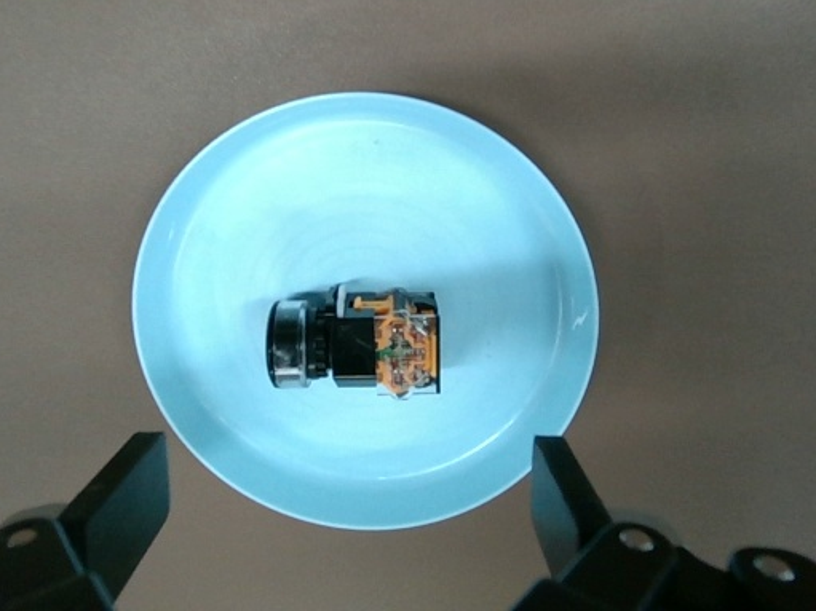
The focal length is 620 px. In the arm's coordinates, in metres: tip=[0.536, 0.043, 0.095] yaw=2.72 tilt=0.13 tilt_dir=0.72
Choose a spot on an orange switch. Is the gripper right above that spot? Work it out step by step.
Orange switch: at (360, 343)
Where the gripper would land: (371, 360)
Gap right in the image ≈ -0.004 m
Gap up in the image ≈ 0.007 m
Image right, in the arm's axes = (cos(yaw), sin(yaw)) = (cos(2.72), sin(2.72)) = (-0.912, 0.409)
Image up, in the arm's axes = (-sin(yaw), cos(yaw)) = (-0.409, -0.912)
Move = gap right × image right + gap up × image up = -0.004 × (-0.912, 0.409) + 0.007 × (-0.409, -0.912) = (0.001, -0.008) m
New position = tip + move = (0.536, 0.043) + (0.001, -0.008) = (0.537, 0.035) m
Length of the move = √(0.001² + (-0.008)²) = 0.008 m
Lined up (within 0.02 m)? 0.008 < 0.02, so yes
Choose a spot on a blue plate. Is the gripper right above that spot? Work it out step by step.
Blue plate: at (208, 228)
Where the gripper would land: (371, 360)
Gap right in the image ≈ -0.069 m
Gap up in the image ≈ 0.046 m
Image right, in the arm's axes = (cos(yaw), sin(yaw)) = (cos(2.72), sin(2.72)) = (-0.912, 0.409)
Image up, in the arm's axes = (-sin(yaw), cos(yaw)) = (-0.409, -0.912)
Move = gap right × image right + gap up × image up = -0.069 × (-0.912, 0.409) + 0.046 × (-0.409, -0.912) = (0.044, -0.070) m
New position = tip + move = (0.536, 0.043) + (0.044, -0.070) = (0.580, -0.027) m
Length of the move = √(0.044² + (-0.070)²) = 0.083 m
Lined up (within 0.02 m)? 0.083 ≥ 0.02, so no
